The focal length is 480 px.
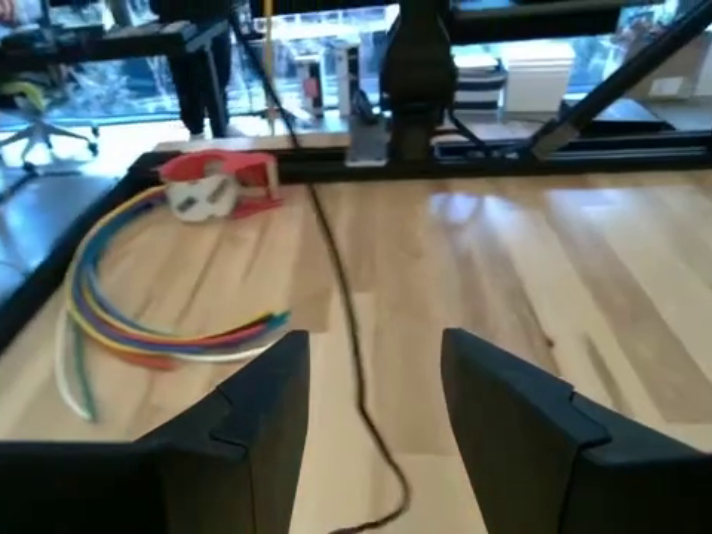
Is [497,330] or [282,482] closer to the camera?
[282,482]

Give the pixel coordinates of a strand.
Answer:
[346, 297]

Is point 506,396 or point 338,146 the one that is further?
point 338,146

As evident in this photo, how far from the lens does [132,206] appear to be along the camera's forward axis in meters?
0.555

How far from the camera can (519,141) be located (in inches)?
24.91

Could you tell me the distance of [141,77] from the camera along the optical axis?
326.0cm

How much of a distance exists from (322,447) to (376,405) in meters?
0.048

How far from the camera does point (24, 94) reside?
2.746 meters

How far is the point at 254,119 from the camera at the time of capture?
322.5 centimetres

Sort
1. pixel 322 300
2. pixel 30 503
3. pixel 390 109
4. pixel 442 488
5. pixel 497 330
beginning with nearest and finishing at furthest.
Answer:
1. pixel 30 503
2. pixel 442 488
3. pixel 497 330
4. pixel 322 300
5. pixel 390 109

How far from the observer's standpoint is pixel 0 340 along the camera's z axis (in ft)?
1.254

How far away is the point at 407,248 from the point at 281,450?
16.51 inches

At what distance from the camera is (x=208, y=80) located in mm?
2140

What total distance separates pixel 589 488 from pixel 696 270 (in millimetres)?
469

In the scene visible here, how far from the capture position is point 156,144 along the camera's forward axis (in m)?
0.746

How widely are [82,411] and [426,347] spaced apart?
257mm

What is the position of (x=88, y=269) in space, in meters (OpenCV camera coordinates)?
(-0.265, 0.002, 0.454)

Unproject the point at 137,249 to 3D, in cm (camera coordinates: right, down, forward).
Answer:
(-23.9, -1.9, 50.6)
